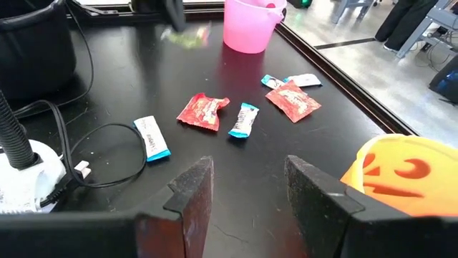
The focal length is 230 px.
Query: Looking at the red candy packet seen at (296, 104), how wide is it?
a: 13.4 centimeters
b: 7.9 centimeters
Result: b
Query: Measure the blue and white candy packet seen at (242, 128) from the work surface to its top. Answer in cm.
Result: 1.7 centimeters
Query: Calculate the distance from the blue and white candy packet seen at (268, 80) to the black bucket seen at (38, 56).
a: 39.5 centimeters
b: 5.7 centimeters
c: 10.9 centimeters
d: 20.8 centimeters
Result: a
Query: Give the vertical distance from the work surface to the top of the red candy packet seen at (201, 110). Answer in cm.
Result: 1.7 centimeters
